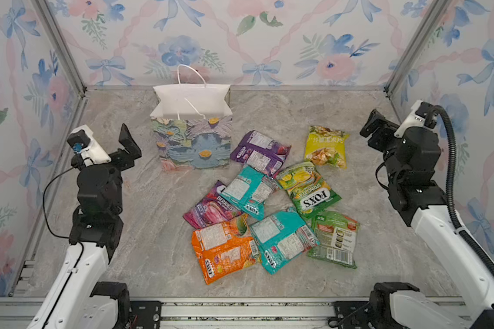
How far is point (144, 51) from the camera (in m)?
1.137
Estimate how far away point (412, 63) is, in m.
1.134
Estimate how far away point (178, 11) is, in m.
1.029
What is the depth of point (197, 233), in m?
0.855
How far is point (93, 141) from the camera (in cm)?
65.8
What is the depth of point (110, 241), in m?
0.584
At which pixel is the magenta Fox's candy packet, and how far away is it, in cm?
(213, 208), 89.6 cm
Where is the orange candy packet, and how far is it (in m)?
(221, 249), 0.825 m
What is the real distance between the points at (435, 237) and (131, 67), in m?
1.030
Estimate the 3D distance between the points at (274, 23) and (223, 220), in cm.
64.2
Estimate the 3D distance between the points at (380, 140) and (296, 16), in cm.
50.7
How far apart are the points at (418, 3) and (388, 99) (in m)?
0.363
